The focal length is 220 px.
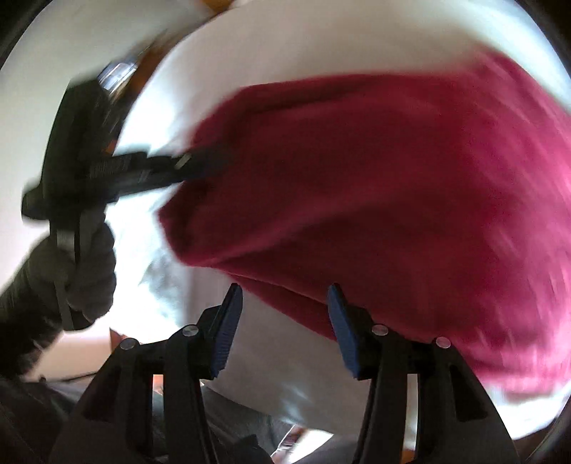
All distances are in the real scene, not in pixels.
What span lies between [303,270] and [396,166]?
0.129 m

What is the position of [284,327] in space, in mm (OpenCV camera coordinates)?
(2, 105, 240)

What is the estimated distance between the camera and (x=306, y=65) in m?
0.233

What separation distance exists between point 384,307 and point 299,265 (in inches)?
3.54

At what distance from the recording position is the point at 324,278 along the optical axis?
0.201 metres

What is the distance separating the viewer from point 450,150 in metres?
0.151

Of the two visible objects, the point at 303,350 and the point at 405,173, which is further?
the point at 303,350

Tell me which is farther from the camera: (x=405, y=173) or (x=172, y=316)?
(x=172, y=316)

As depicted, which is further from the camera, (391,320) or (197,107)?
(197,107)

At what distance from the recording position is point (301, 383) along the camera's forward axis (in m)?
0.222

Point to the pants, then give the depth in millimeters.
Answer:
(375, 178), 180 millimeters

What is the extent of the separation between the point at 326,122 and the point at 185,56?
1.525 ft

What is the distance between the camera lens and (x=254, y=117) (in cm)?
23.7

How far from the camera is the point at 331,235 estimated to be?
20.5cm

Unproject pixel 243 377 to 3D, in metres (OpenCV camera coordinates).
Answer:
(-0.055, 0.198, 0.262)

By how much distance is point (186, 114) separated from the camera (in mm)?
352

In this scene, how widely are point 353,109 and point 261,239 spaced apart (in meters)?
0.163

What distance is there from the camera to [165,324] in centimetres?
35.1
